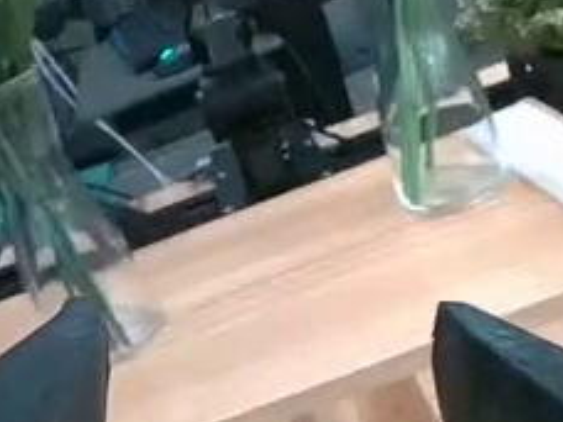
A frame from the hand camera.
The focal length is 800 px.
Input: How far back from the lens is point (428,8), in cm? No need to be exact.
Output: approx. 38 cm
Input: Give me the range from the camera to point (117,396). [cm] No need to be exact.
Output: approx. 36 cm
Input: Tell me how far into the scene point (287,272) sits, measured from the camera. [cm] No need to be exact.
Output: approx. 41 cm
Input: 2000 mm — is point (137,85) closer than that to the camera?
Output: yes
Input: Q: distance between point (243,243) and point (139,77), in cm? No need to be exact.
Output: approx. 95 cm
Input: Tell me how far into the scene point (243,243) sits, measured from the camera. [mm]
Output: approx. 461 mm
